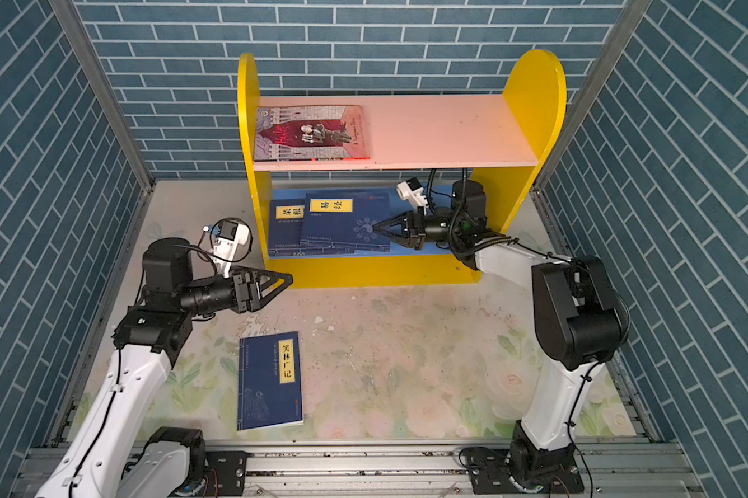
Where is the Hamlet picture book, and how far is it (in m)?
(296, 133), 0.738 m
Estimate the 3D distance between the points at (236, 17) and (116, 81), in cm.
36.4
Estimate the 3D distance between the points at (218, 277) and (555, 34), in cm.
91.3
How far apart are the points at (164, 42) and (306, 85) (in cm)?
34.4
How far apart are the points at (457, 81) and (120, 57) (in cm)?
82.7
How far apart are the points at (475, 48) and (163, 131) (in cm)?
84.5
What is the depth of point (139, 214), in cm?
123.5
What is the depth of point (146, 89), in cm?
105.1
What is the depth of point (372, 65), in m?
1.00
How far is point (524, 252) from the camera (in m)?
0.64
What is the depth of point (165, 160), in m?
1.25
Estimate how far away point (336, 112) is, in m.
0.77
